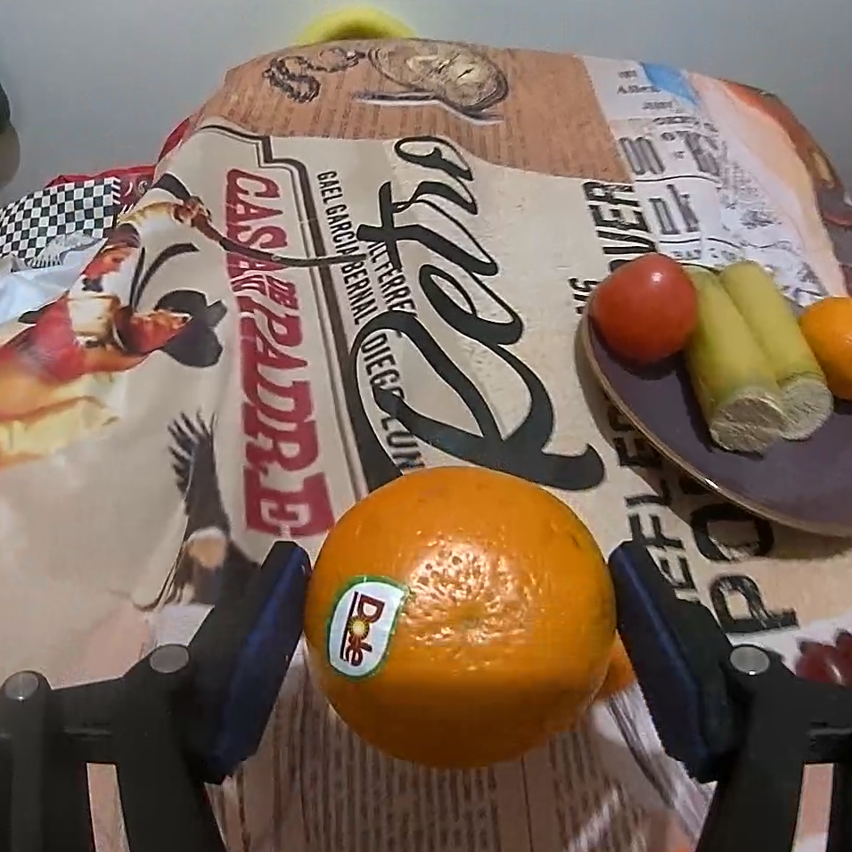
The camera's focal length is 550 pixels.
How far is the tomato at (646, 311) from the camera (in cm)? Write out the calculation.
Real size ≈ 4.4 cm
Edge pixels: (623, 265), (668, 356)
Apparent size = √((668 - 623)² + (356 - 265)²) = 102 px
Depth = focal length × real size / apparent size = 550 × 4.4 / 102 = 23.7 cm
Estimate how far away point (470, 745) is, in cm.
8.8
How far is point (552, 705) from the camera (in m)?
0.09
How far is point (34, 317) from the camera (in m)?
0.19
